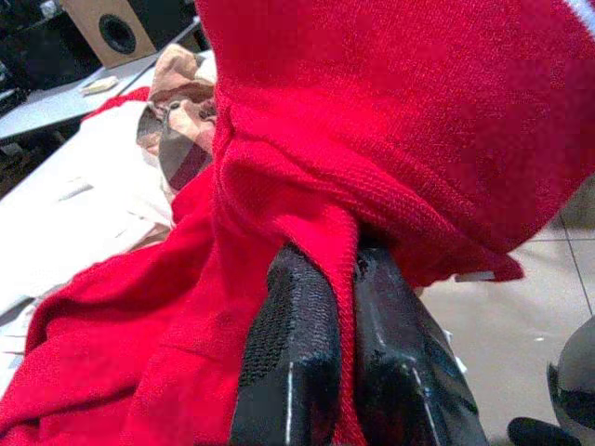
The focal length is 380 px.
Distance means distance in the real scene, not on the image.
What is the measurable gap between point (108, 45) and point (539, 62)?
128.4 centimetres

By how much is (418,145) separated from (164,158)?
32.8cm

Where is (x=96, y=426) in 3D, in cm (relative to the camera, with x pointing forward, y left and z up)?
(22.6, 12.3, -12.2)

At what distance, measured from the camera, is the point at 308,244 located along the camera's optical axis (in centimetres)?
7.4

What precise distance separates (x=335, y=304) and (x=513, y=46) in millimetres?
59

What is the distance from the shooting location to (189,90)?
43.1cm

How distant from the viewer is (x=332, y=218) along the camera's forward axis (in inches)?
3.02

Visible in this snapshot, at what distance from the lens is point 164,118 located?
381 mm

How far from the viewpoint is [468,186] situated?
0.079 m

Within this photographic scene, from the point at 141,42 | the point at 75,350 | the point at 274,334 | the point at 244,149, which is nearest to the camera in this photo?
the point at 274,334

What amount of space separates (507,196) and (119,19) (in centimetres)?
123.4

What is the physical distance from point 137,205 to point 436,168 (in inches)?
14.10

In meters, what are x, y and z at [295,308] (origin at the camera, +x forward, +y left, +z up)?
(0.062, 0.001, -0.014)

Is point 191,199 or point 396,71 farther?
point 191,199

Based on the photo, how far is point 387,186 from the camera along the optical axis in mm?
74

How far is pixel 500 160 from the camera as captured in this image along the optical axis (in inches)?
3.10

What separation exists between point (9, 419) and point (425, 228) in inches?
11.06

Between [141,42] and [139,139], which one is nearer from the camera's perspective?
[139,139]

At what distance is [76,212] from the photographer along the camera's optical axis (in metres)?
0.401

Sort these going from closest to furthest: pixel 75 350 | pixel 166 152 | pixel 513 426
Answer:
1. pixel 75 350
2. pixel 166 152
3. pixel 513 426

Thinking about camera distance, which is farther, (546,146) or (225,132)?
(225,132)

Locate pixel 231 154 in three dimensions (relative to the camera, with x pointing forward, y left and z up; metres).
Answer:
(0.093, 0.017, 0.017)

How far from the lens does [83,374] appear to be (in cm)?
24.0
